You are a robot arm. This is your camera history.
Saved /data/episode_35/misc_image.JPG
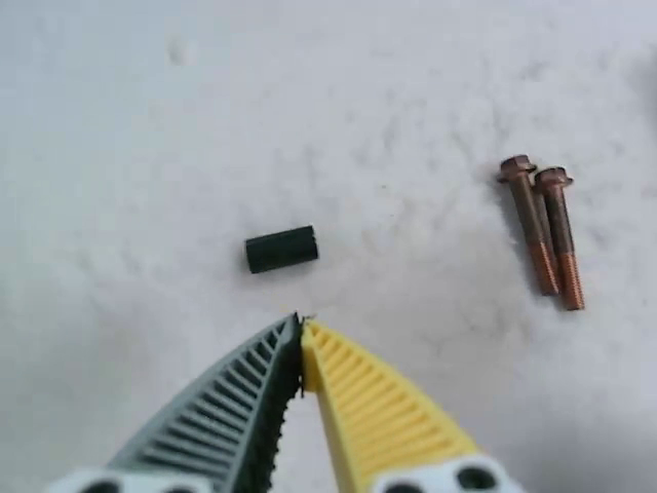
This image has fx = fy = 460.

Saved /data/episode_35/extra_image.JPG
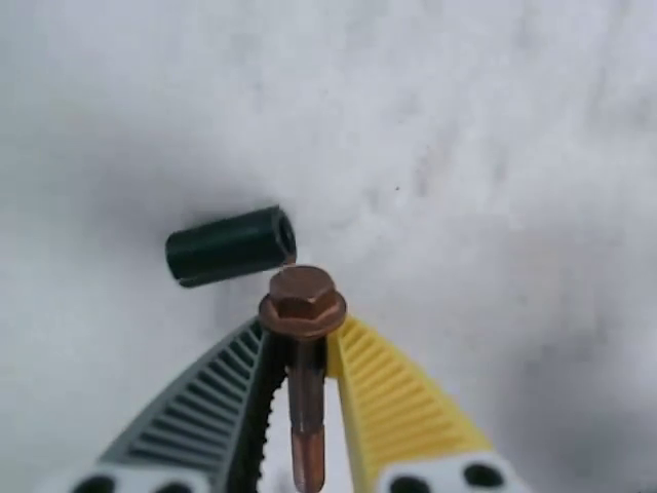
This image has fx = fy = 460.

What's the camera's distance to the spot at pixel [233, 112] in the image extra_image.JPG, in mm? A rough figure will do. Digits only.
126
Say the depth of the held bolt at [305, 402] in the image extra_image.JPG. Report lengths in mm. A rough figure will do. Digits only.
123
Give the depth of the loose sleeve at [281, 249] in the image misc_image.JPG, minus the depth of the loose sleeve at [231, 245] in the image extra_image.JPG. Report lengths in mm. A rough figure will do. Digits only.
119
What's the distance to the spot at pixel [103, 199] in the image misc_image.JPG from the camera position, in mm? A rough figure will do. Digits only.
278
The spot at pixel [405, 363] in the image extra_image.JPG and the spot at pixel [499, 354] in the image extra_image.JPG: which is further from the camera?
spot at pixel [499, 354] in the image extra_image.JPG
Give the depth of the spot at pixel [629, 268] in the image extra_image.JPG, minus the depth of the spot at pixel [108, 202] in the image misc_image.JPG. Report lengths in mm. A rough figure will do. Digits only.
-129
